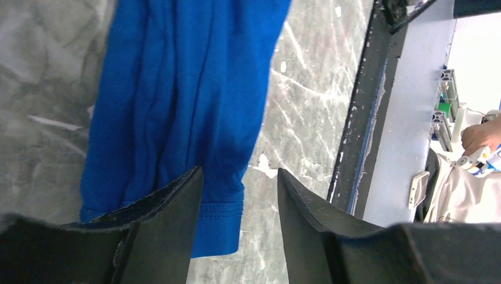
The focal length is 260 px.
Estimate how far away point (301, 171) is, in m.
0.25
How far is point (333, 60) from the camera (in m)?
0.26
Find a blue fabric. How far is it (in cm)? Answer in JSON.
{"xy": [179, 103], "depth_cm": 13.1}
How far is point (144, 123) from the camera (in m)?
0.12
